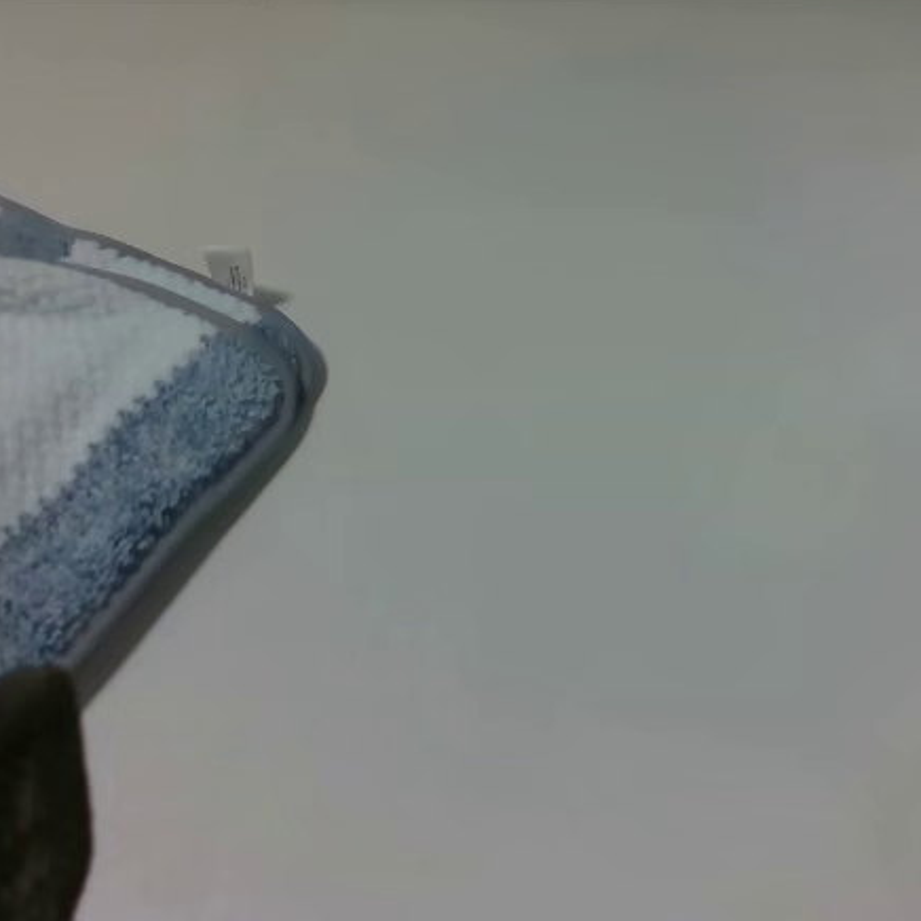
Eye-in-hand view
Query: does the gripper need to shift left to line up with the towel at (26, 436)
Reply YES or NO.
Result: YES
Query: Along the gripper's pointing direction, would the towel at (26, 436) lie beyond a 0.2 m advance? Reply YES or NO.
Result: YES
